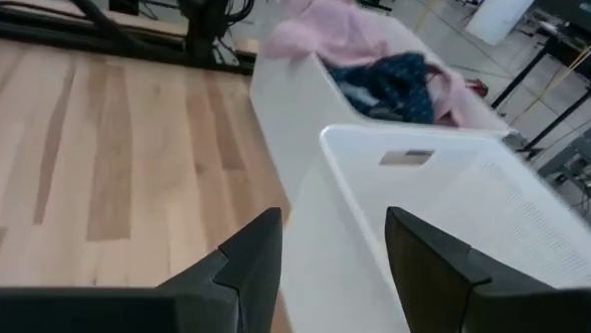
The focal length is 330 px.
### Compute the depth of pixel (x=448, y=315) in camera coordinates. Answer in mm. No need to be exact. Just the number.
67

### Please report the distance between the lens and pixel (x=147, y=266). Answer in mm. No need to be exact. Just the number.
384

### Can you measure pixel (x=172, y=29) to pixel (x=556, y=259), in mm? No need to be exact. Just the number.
808

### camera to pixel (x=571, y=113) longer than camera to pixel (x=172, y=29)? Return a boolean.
true

